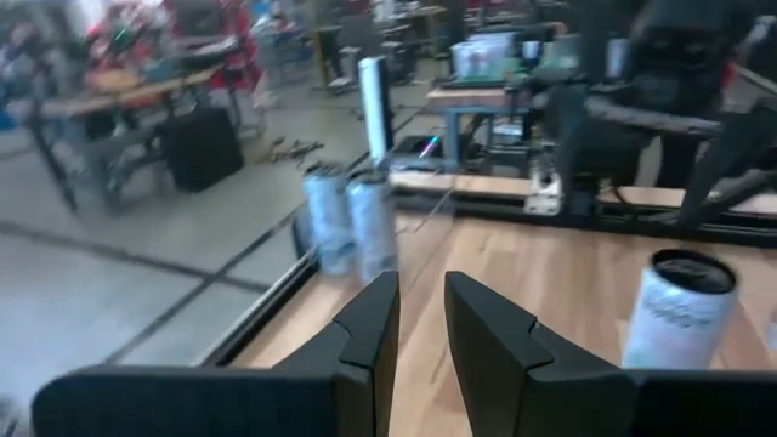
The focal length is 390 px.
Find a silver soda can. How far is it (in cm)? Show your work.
Position in the image: (370, 202)
Edge pixels: (353, 228), (394, 222)
Apparent span = √((394 − 353)² + (228 − 222)²) = 41 px
Physical span ≈ 5.3 cm
Distance from the camera = focal length × physical span ÷ apparent span = 390 × 5.3 ÷ 41 = 50.4 cm
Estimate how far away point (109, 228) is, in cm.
291.4
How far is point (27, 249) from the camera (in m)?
2.734
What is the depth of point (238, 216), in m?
2.887
